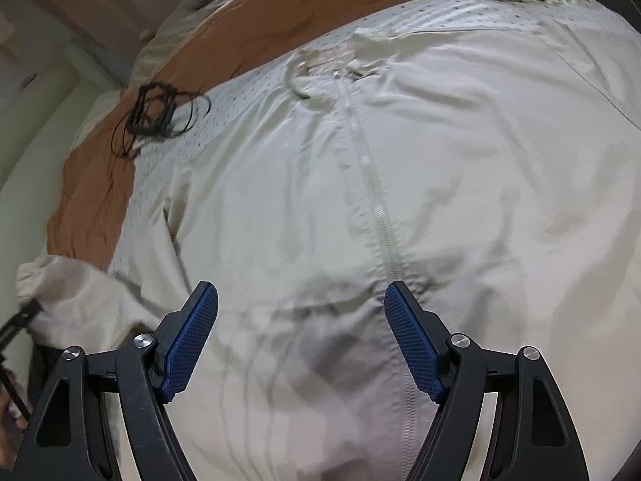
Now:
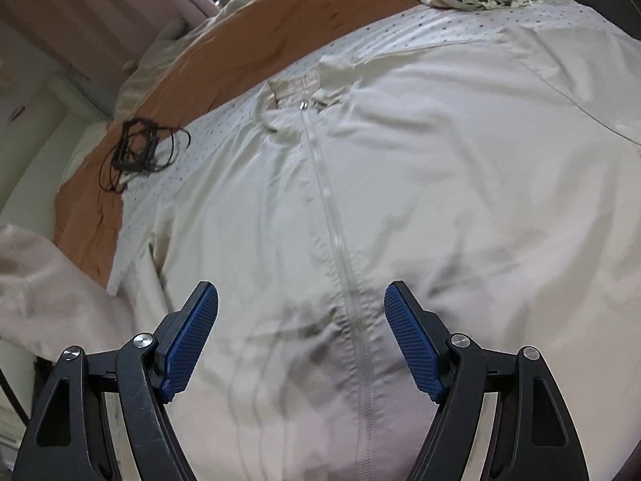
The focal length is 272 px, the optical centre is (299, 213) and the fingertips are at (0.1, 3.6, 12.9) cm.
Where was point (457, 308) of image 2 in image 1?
[503, 289]
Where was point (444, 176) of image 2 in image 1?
[489, 152]
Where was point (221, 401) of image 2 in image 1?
[238, 382]
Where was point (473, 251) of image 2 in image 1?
[519, 230]
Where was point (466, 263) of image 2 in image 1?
[513, 242]
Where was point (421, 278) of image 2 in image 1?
[468, 255]
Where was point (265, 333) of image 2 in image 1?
[293, 307]
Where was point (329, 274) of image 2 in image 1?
[369, 245]
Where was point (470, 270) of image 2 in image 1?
[516, 250]
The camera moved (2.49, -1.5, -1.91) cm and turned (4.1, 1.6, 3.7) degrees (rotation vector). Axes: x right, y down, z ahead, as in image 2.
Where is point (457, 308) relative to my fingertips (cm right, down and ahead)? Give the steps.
Match in image 1: (503, 289)
Lens distortion: too large to triangulate
Depth by eye ≈ 15.1 cm
Right of the camera ≈ 10.5 cm
Down from the camera ≈ 6.3 cm
From the fingertips = (right, down, depth) - fingertips = (10.5, 6.3, 15.1) - (0.1, 3.6, 12.9) = (10.4, 2.7, 2.2) cm
If I closed now, would that point be between the fingertips? no
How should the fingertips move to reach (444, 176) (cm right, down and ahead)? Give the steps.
Match in image 1: (489, 152)
Lens distortion: too large to triangulate
Depth by eye ≈ 21.1 cm
Right of the camera ≈ 12.6 cm
Down from the camera ≈ -3.2 cm
From the fingertips = (right, down, depth) - fingertips = (12.6, -3.2, 21.1) - (0.1, 3.6, 12.9) = (12.5, -6.8, 8.2) cm
If I closed now, would that point be between the fingertips? no
